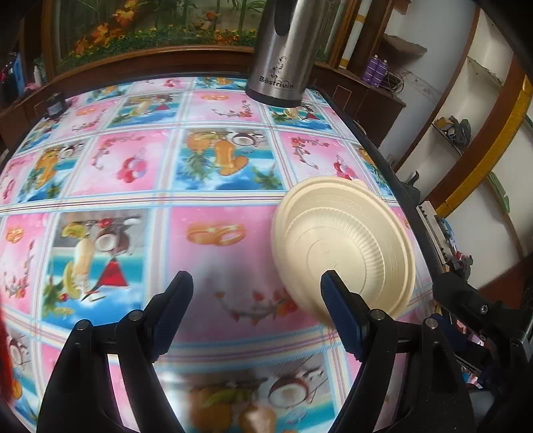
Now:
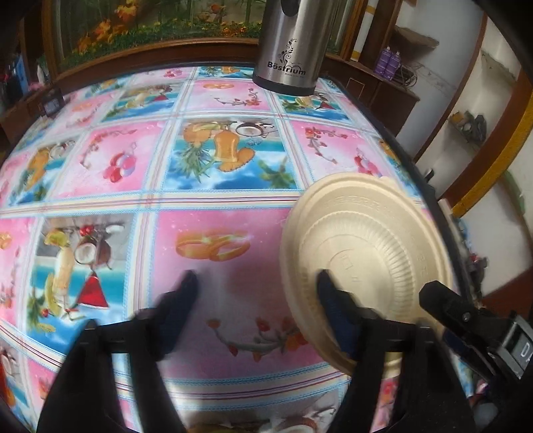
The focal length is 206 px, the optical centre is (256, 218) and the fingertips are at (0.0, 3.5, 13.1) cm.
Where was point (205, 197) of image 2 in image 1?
[208, 196]
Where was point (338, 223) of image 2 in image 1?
[317, 217]
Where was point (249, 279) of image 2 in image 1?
[247, 260]
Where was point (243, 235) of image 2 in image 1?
[241, 226]
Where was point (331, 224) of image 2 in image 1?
[311, 217]
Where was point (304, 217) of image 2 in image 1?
[288, 212]
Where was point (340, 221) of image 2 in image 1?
[319, 215]
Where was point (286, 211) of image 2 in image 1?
[274, 207]
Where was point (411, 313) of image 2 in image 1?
[382, 291]
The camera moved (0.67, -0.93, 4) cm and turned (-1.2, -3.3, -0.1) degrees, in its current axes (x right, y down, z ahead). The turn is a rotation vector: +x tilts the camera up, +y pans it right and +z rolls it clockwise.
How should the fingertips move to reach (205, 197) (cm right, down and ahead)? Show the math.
Same point in image 1: (208, 196)
Lens distortion: too large to triangulate
Depth by eye: about 16.9 cm
Right of the camera = (x - centre x) * depth / focal length = (205 - 256) * 16.9 / 206 = -4.2 cm
Down from the camera = (y - centre y) * depth / focal length = (197 - 218) * 16.9 / 206 = -1.7 cm
From the fingertips = (right, down, depth) - fingertips = (-4.2, -1.7, 16.9) - (0.0, 3.5, 13.1) = (-4.2, -5.2, 3.8) cm
If I closed now, would that point be between the fingertips? no
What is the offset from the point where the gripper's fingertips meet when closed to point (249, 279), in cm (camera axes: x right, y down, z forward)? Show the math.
Same point in image 1: (247, 260)
Lens distortion: small
Corrected for the turn = (247, 260) rotated by (1.2, 3.3, 0.1) degrees = (259, 255)
Shift in y = 255 - 279 = -24 px
Pixels from centre = 255 - 218 = 37 px
Depth = (focal length * move down - pixels from centre * move ahead) / shift = (206 * (-0.93) - 37 * 4) / (-24) = (-191.58 - 148) / (-24) = -339.58 / (-24) = 14.1 cm
Right of the camera: about -0.5 cm
Down from the camera: about 4.4 cm
From the fingertips = (right, down, depth) - fingertips = (-0.5, 4.4, 14.1) - (0.0, 3.5, 13.1) = (-0.5, 0.9, 1.0) cm
If I closed now, would that point be between the fingertips? maybe
